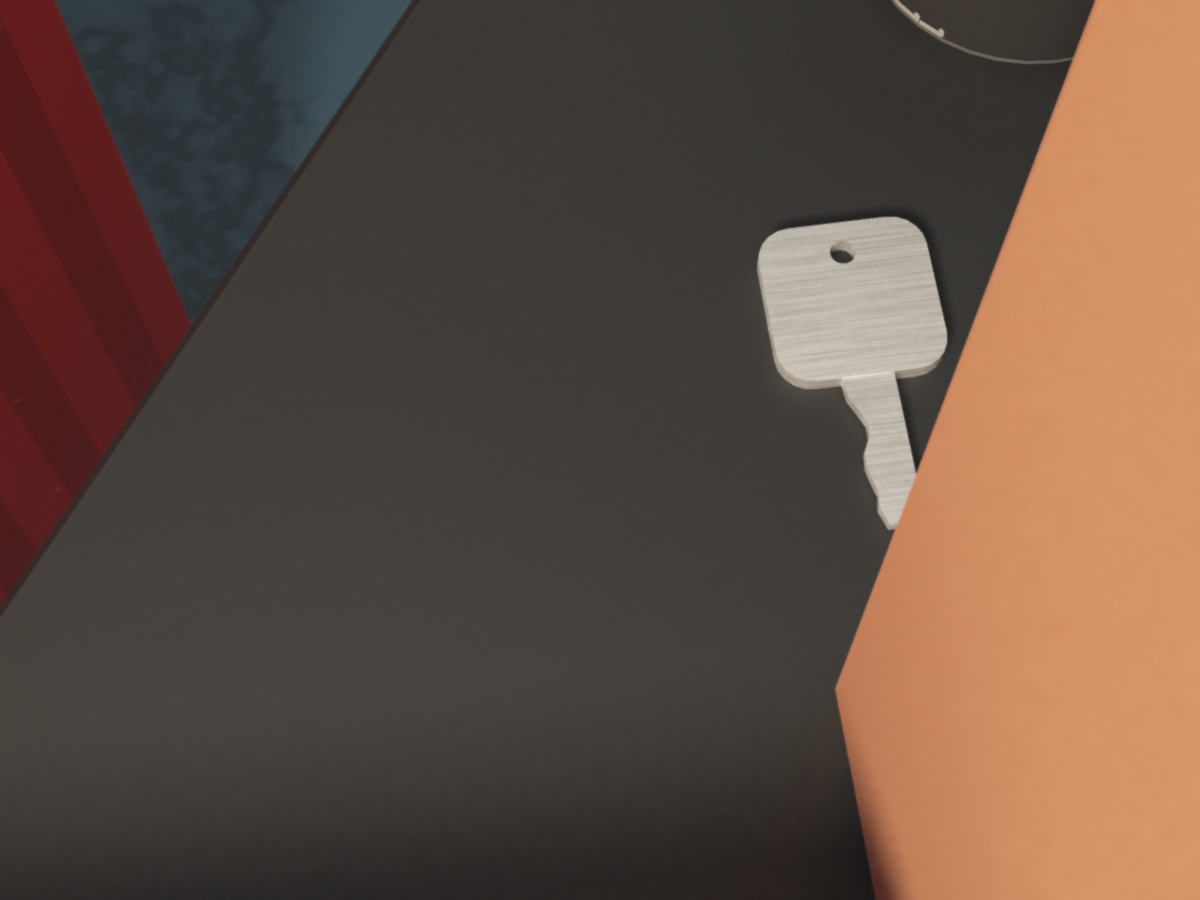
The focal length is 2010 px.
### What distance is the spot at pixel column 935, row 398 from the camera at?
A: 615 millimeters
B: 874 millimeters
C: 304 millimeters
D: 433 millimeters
C: 304 millimeters

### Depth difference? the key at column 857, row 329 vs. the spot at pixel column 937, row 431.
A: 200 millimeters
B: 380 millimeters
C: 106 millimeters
C: 106 millimeters

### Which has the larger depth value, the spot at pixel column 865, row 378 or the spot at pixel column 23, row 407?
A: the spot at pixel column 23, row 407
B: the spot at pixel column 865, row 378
A: the spot at pixel column 23, row 407

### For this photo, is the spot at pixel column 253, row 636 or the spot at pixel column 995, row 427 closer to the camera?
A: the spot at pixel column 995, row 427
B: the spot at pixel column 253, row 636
A: the spot at pixel column 995, row 427

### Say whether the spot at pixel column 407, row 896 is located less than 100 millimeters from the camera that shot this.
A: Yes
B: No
B: No

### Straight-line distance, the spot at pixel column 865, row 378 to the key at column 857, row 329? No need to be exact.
8 millimeters

